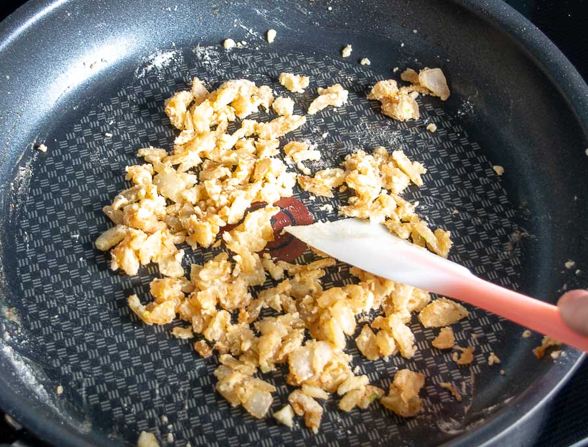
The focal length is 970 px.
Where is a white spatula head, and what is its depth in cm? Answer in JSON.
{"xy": [380, 253], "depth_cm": 39.4}
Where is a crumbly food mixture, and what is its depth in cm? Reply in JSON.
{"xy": [241, 271], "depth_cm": 41.0}
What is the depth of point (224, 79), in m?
0.47
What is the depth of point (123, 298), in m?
0.41
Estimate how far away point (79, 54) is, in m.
0.46
